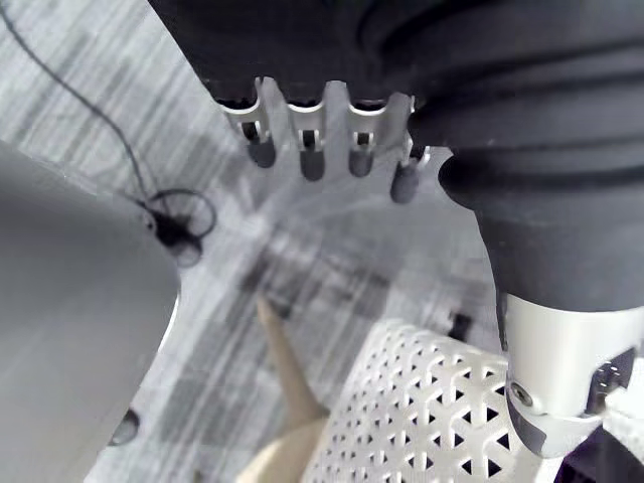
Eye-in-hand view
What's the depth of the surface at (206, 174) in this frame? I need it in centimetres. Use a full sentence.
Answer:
The surface at (206, 174) lies at roughly 55.9 centimetres from the camera.
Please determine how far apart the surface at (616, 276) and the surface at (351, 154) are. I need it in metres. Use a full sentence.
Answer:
Measured in 3D, the distance from the surface at (616, 276) to the surface at (351, 154) is 0.135 metres.
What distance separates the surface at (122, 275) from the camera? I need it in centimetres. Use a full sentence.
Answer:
The range from the camera to the surface at (122, 275) is 14.1 centimetres.
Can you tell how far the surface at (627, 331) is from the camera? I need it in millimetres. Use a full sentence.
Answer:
Relative to the camera, the surface at (627, 331) sits at a depth of 63 millimetres.
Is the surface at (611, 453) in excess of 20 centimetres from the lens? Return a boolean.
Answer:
False
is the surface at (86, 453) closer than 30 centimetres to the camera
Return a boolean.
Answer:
True
